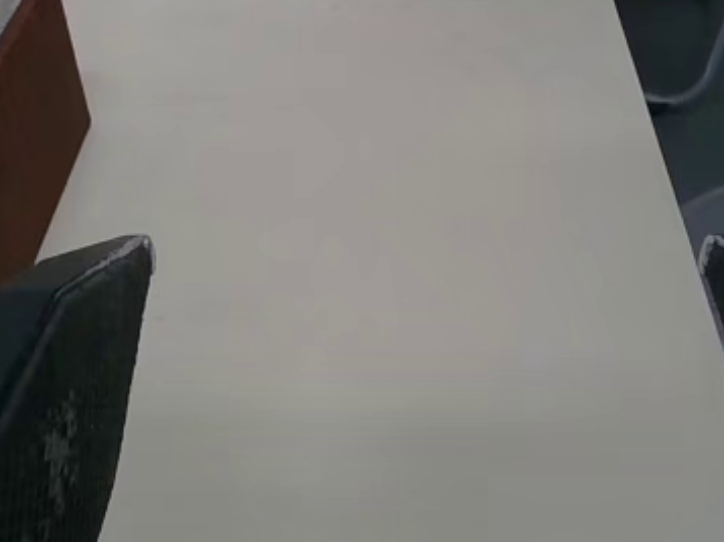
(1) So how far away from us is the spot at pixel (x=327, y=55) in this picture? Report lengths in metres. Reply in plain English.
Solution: Along the camera's viewing axis, the spot at pixel (x=327, y=55) is 0.249 metres out.
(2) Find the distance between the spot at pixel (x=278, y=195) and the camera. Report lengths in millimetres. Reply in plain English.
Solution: The distance from the camera to the spot at pixel (x=278, y=195) is 211 millimetres.
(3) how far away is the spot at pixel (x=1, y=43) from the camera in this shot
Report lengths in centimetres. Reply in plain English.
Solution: The camera sees the spot at pixel (x=1, y=43) at a depth of 16.6 centimetres.
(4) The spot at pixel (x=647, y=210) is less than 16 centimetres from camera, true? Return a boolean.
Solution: False
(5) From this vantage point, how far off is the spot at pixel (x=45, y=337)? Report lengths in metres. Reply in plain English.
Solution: The z-distance from the camera to the spot at pixel (x=45, y=337) is 0.070 metres.
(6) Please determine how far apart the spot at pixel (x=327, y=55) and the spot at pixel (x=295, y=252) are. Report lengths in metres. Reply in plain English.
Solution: The spot at pixel (x=327, y=55) and the spot at pixel (x=295, y=252) sit about 0.080 metres from each other.
